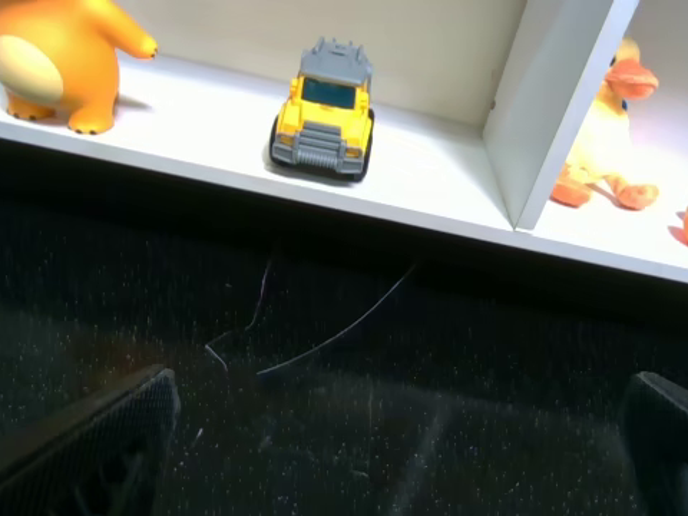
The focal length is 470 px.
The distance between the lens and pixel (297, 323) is 322 millimeters.
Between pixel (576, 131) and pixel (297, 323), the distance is 212 millimeters.
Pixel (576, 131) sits 255 millimeters from the camera.
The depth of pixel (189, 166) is 296 millimeters.
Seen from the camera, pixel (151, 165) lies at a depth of 298 millimeters.
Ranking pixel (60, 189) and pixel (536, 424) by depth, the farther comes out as pixel (60, 189).
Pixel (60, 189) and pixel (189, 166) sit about 181 millimeters from each other.
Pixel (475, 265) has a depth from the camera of 414 millimeters.
